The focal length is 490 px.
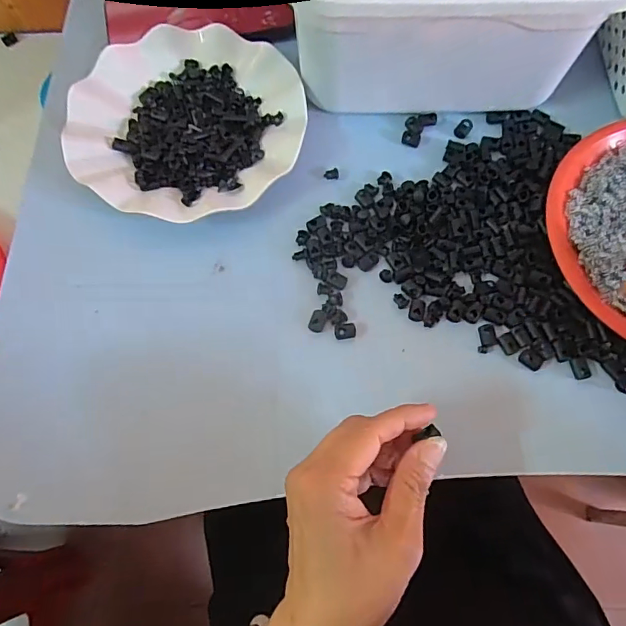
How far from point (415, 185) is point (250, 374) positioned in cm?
19.4

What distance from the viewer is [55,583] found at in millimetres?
817

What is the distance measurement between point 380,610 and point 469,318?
0.650ft

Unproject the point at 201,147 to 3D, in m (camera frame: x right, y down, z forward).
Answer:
(-0.087, -0.129, 0.379)

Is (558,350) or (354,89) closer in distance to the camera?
(558,350)

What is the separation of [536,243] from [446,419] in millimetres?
148

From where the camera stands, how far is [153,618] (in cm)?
92.2

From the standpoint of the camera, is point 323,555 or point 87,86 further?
point 87,86

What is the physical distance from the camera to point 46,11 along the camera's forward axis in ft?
1.719

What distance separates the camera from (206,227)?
1.182ft

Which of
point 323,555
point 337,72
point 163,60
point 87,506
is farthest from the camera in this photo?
point 163,60

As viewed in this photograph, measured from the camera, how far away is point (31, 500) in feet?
1.017

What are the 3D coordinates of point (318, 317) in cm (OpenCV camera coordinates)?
(0.4, 0.3, 34.8)

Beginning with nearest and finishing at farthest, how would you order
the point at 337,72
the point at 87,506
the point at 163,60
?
the point at 87,506, the point at 337,72, the point at 163,60

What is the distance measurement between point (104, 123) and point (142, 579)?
0.872m

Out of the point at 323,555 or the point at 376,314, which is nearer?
the point at 323,555

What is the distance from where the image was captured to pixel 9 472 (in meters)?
0.312

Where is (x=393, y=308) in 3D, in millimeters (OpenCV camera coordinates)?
(59, -3, 354)

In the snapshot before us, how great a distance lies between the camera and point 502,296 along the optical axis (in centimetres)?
35.3

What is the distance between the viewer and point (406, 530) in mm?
246

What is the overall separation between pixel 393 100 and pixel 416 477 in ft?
0.980

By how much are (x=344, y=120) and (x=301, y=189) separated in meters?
0.079

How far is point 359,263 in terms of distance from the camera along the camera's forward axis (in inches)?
14.34
